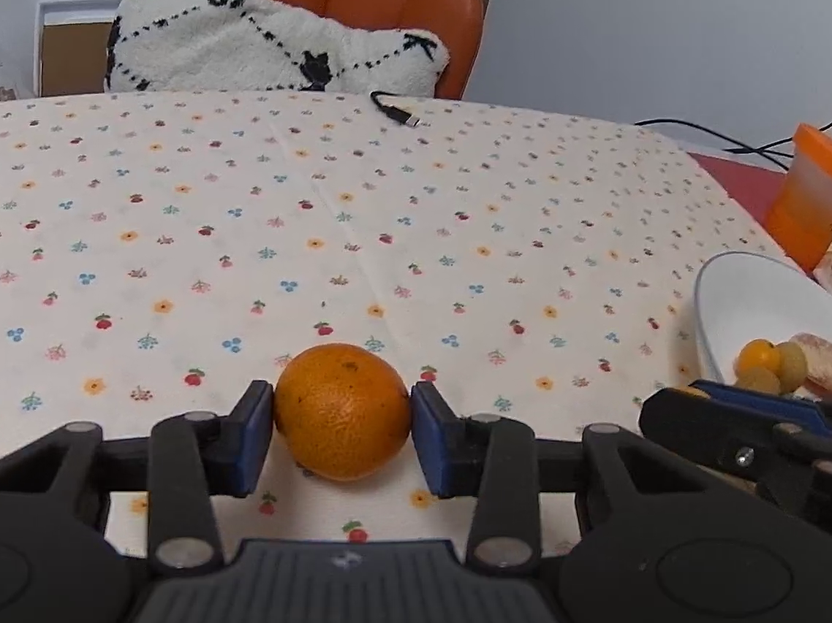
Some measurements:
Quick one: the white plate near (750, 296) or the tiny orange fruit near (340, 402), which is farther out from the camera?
white plate
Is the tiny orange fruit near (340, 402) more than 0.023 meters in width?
yep
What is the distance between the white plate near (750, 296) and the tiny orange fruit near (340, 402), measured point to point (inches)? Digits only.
10.3
